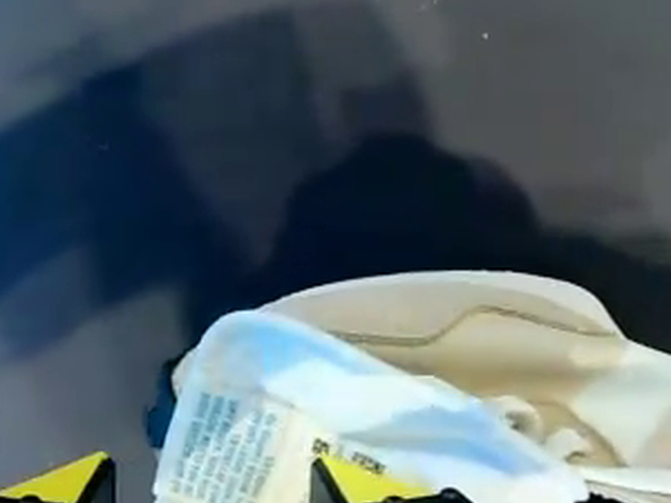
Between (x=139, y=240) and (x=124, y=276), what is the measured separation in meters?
0.02

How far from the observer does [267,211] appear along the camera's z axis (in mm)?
167

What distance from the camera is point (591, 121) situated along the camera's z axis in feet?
0.51

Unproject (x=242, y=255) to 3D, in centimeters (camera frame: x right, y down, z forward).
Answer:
(-3.3, 0.2, 16.8)

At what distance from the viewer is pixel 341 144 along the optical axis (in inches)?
6.47

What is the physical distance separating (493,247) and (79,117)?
0.559ft

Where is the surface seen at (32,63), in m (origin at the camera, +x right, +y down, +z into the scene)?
(-0.134, -0.091, 0.174)

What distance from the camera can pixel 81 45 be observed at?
0.562 ft

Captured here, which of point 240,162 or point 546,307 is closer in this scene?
point 546,307

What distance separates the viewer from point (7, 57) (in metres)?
0.17

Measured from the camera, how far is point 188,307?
0.17 m

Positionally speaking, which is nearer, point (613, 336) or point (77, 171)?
point (613, 336)

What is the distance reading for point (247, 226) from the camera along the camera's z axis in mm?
168

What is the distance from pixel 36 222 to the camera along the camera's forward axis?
0.17 metres

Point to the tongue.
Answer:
[240,450]

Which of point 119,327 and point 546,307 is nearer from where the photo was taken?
point 546,307

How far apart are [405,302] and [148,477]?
0.13m

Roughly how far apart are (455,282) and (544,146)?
6.6 centimetres
